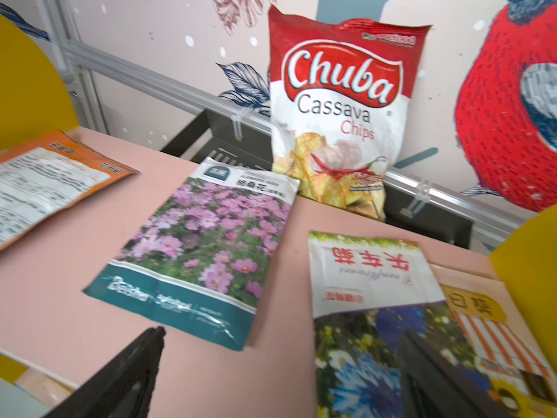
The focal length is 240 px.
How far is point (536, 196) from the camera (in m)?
0.293
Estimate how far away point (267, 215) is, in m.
0.214
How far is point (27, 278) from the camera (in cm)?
15.7
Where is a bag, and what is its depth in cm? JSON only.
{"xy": [344, 68], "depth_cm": 25.6}
